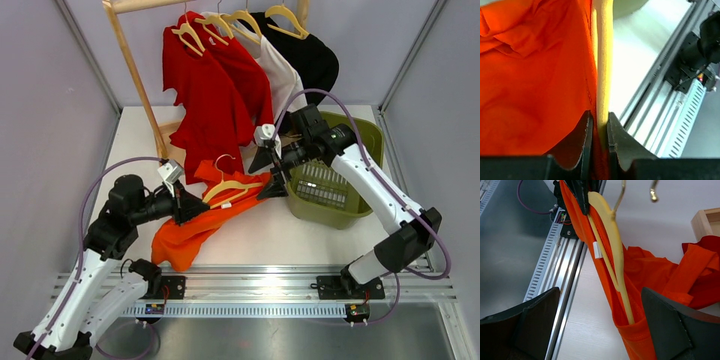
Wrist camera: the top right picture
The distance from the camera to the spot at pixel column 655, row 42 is 57 cm.
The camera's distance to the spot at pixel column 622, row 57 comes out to 51 cm.
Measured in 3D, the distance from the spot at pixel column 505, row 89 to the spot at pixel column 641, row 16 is 40 cm.
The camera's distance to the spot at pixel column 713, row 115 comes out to 56 cm.
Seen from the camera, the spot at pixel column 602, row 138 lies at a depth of 11 cm.
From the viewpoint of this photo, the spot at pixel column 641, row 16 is 59 cm away.
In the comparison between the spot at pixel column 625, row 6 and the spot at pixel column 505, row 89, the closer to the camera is the spot at pixel column 505, row 89.
